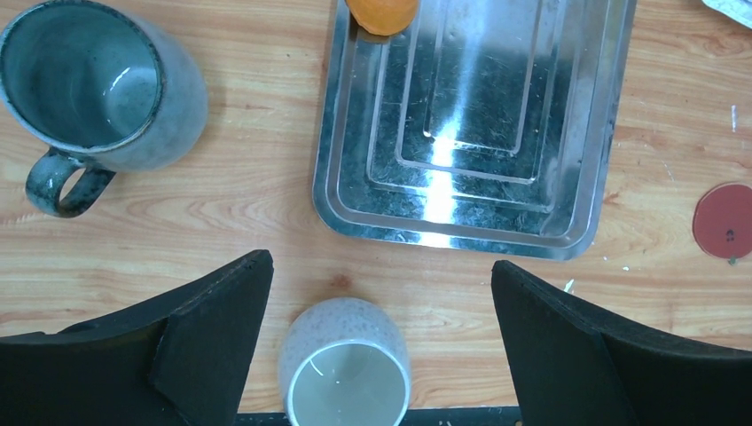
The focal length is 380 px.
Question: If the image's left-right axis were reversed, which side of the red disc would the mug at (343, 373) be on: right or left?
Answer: Right.

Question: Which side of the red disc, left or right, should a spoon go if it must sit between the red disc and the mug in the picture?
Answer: Left.

